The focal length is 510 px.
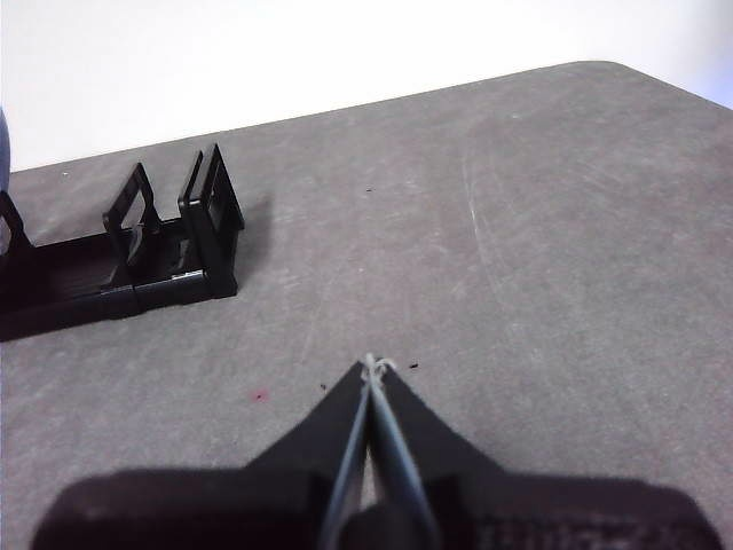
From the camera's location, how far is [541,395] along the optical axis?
266 millimetres

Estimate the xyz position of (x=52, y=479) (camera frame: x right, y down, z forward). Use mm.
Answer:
(-166, 106, 265)

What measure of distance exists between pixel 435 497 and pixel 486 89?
2.326 feet

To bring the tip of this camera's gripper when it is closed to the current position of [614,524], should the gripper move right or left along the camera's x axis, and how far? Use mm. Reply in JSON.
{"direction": "right", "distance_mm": 25}

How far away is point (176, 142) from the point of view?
720 millimetres

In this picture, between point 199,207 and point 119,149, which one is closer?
point 199,207

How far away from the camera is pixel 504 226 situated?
0.41 m

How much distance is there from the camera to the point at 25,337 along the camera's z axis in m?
0.38

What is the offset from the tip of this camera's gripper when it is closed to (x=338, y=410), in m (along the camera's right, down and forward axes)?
(-0.007, 0.000, -0.035)

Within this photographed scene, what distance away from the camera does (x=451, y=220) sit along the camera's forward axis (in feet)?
1.40

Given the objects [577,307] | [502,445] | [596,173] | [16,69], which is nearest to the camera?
[502,445]

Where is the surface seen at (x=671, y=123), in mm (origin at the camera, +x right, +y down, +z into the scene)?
(295, -150, 518)

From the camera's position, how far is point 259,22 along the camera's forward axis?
664mm

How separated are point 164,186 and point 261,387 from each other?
0.38 m

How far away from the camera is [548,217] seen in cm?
40.9

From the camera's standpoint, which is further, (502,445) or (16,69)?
(16,69)

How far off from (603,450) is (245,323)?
0.23 meters

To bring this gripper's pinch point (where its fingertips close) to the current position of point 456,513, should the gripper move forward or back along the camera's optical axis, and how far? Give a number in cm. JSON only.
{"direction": "back", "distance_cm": 7.5}

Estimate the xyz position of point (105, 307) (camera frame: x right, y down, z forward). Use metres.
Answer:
(-0.195, 0.025, 0.374)

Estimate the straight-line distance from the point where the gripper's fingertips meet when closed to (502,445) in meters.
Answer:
0.14

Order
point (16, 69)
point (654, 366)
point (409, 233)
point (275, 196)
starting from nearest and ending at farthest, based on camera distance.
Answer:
point (654, 366) < point (409, 233) < point (275, 196) < point (16, 69)

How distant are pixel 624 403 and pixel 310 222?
0.29m

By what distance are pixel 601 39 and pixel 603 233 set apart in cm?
47.2

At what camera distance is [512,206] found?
430mm

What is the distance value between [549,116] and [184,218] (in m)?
0.43

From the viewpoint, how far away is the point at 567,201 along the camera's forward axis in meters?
0.42

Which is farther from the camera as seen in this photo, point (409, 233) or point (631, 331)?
point (409, 233)
